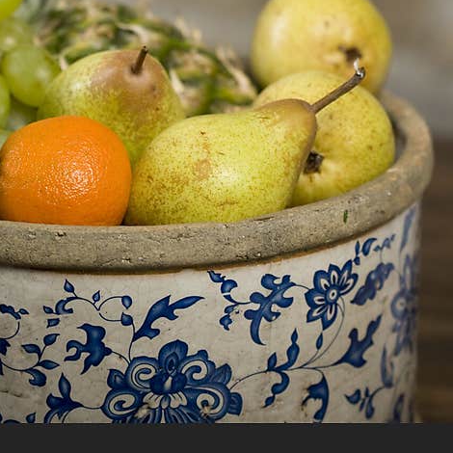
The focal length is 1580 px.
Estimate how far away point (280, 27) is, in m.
0.81
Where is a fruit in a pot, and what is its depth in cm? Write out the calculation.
Position in the image: (226, 164)
Endpoints: (128, 206), (363, 73)
Size in pixels = √((363 − 128)² + (206 − 73)²) = 270 px
Physical size ≈ 11.1 cm
Depth = focal length × physical size ÷ size in pixels = 1580 × 11.1 ÷ 270 = 65.0 cm
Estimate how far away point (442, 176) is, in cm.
108.7
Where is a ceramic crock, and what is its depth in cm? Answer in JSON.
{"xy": [115, 311], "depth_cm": 60.7}
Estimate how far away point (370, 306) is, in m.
0.66
